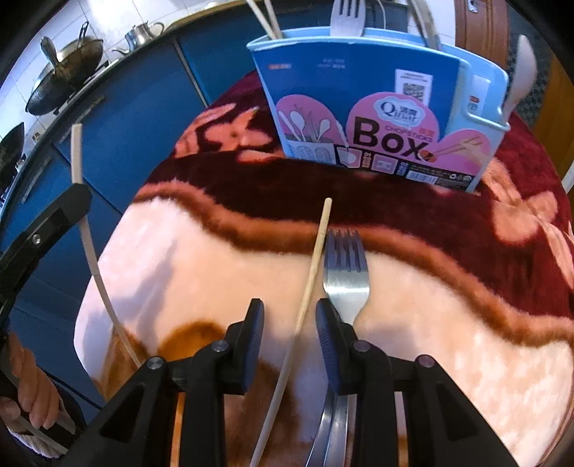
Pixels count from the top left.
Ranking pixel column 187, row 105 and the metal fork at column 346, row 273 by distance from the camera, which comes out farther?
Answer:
pixel column 187, row 105
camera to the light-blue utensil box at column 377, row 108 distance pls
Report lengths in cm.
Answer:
10.5 cm
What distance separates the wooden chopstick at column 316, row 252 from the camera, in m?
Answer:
0.135 m
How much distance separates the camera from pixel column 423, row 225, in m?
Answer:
0.132 m
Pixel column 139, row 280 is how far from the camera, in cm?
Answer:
16.7 cm
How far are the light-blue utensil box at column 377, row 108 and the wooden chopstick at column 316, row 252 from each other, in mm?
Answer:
99 mm
